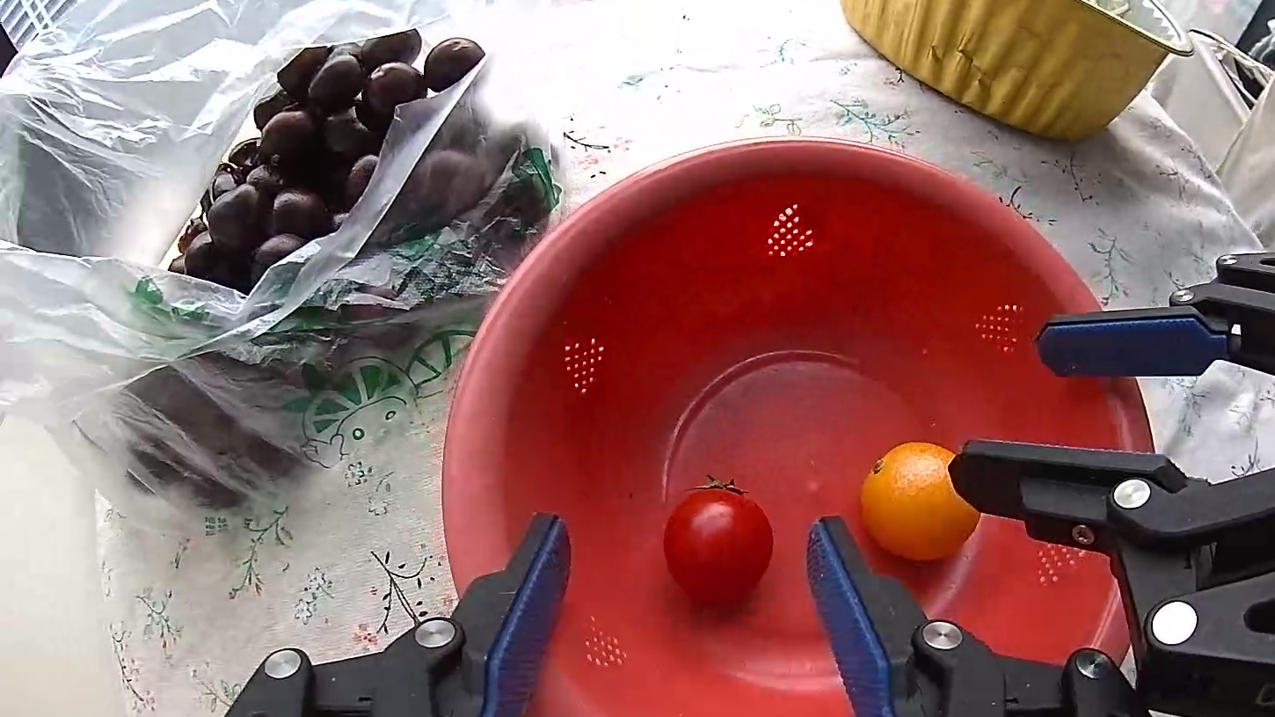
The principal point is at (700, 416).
Q1. Relative to the camera, what is the 3D location of the red colander? Give three values in millimetres along the axes x right, y up, z backward.
A1. (23, 26, -181)

